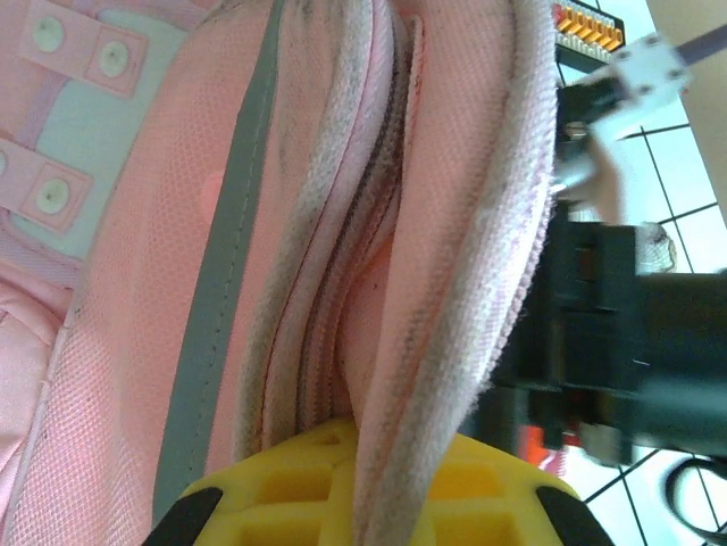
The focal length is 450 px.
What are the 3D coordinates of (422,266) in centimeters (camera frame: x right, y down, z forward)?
(0.9, -0.1, 6.4)

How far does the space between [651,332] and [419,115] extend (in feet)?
0.324

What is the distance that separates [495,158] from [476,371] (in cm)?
3.0

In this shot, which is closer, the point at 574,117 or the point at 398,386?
the point at 398,386

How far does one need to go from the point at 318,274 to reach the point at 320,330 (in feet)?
0.037

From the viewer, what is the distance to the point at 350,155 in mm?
79

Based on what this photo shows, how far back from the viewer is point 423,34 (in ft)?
0.255

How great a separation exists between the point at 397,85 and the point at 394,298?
41 millimetres

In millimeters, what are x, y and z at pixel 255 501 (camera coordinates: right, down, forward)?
(-15, 31, 62)

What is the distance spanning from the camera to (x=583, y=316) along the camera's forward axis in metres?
0.114

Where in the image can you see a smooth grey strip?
(211, 307)

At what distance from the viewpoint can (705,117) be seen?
56.8cm

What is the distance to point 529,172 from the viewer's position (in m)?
0.061

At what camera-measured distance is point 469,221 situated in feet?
0.204

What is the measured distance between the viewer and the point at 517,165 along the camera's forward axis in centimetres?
6.1

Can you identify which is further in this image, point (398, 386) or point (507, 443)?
point (507, 443)

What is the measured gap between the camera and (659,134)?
0.511 meters
